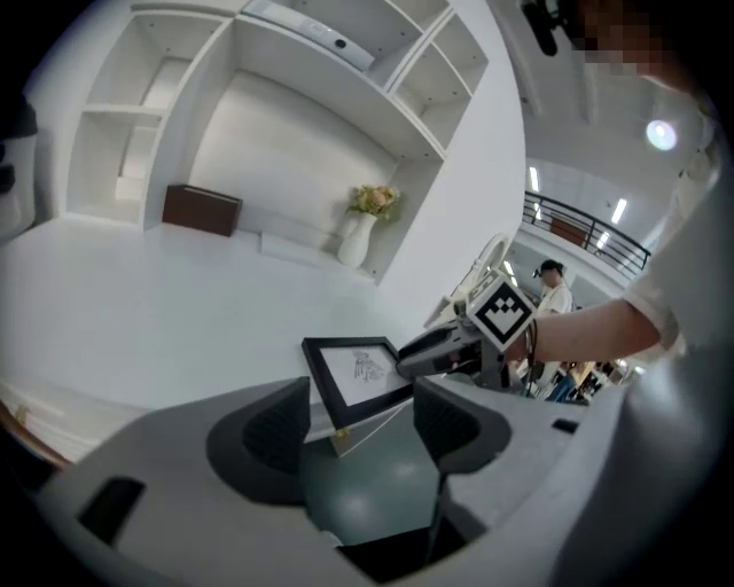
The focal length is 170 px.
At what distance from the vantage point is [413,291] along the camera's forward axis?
45.90 inches

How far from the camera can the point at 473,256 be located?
1381mm

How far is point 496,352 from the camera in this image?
171 mm

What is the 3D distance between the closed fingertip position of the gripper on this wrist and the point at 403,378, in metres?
0.148

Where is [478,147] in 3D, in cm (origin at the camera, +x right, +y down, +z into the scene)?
(68.6, -90.6, 77.3)

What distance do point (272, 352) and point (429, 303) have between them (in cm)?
134.7

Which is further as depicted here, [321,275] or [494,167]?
[494,167]

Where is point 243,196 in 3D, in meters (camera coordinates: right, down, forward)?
(-0.405, -0.315, 0.451)

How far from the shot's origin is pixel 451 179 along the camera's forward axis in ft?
2.657

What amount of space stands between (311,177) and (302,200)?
0.088 meters

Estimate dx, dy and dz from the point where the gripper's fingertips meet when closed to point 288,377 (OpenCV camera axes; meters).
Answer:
(-0.093, 0.038, 0.055)

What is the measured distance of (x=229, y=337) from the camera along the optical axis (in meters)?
0.165

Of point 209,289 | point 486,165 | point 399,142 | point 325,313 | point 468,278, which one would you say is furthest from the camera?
point 468,278

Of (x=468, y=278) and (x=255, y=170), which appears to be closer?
(x=255, y=170)

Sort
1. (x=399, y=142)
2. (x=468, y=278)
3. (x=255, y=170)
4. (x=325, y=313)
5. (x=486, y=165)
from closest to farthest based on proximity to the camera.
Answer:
(x=325, y=313), (x=255, y=170), (x=399, y=142), (x=486, y=165), (x=468, y=278)

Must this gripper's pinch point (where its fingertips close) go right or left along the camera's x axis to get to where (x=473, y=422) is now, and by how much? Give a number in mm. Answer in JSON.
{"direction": "right", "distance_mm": 28}

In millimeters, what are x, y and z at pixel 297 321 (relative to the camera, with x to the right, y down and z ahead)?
(-109, 44, 256)

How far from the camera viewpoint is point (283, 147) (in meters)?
0.432

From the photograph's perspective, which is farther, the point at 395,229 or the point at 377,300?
the point at 395,229

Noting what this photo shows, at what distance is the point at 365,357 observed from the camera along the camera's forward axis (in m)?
0.236

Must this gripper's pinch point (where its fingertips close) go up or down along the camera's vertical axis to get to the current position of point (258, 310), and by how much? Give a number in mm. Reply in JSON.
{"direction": "up", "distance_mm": 28}

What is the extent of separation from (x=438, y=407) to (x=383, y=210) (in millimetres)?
604

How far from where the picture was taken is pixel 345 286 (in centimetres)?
48.5

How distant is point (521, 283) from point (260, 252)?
5832 millimetres

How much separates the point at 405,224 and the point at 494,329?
1.624ft

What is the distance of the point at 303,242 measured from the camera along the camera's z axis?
0.627 metres

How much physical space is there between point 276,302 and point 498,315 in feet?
1.034
